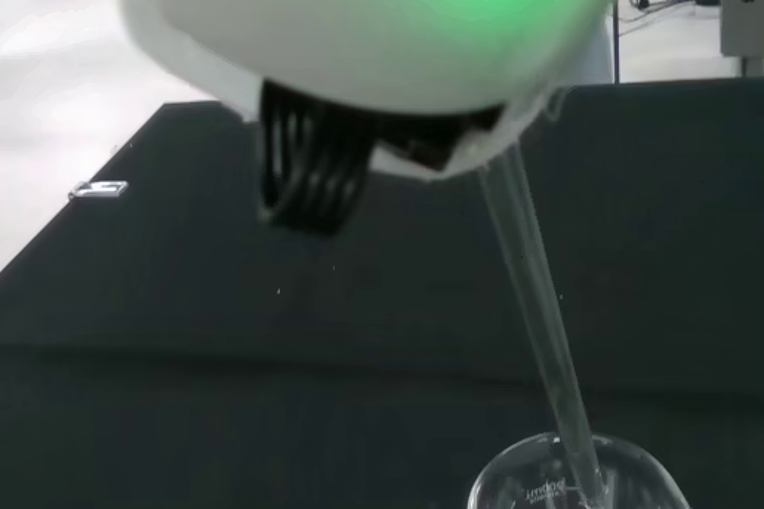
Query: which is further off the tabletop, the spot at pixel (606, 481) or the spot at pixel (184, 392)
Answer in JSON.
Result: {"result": "spot at pixel (606, 481)"}
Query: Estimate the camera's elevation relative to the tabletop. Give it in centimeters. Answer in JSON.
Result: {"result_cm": 33.5}
